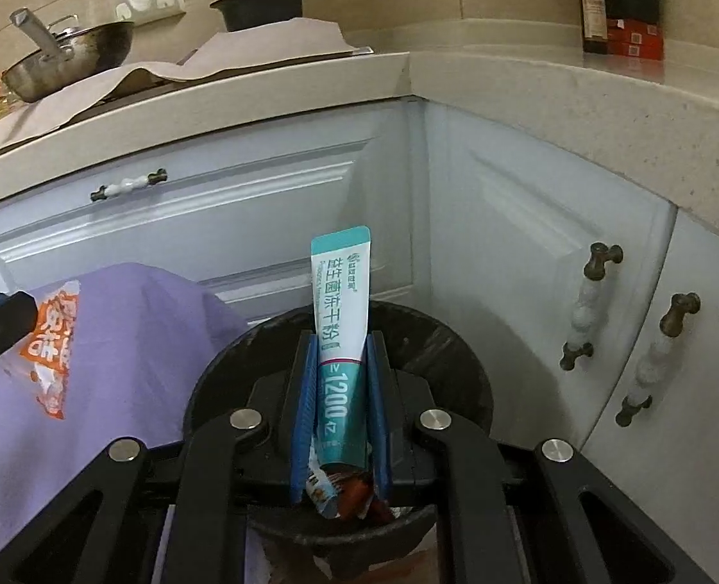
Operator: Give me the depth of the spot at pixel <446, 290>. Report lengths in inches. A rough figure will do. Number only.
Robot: 24
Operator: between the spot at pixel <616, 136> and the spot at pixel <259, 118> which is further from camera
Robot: spot at pixel <259, 118>
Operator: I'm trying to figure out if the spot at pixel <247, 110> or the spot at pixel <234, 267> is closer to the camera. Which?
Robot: spot at pixel <247, 110>
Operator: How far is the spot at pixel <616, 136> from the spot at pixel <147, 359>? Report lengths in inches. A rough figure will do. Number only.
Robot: 15
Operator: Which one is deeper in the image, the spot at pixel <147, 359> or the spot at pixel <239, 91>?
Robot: spot at pixel <239, 91>
